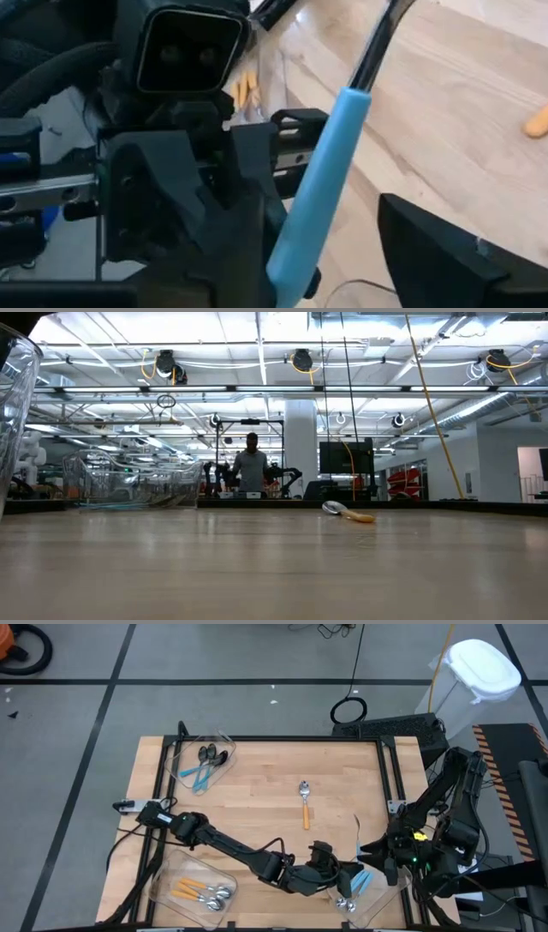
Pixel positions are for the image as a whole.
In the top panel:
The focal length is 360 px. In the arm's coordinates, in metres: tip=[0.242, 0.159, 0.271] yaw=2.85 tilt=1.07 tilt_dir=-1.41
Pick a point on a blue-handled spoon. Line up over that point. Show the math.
Blue-handled spoon: pixel (319, 183)
Going straight down, the gripper lands at: (511, 307)
Offset right in the image ≈ 0.002 m
Offset up in the image ≈ 0.007 m
Image right, in the arm's axes = (cos(yaw), sin(yaw)) = (cos(2.85), sin(2.85)) = (-0.958, 0.287)
Image up, in the arm's axes = (-sin(yaw), cos(yaw)) = (-0.287, -0.958)
Move = offset right × image right + offset up × image up = 0.002 × (-0.958, 0.287) + 0.007 × (-0.287, -0.958) = (-0.004, -0.006) m
Goal = tip + move = (0.242, 0.159) + (-0.004, -0.006) = (0.238, 0.153) m
Distance to move = √((-0.004)² + (-0.006)²) = 0.007 m
Lined up before moving (within 0.02 m)? 0.007 < 0.02, so yes
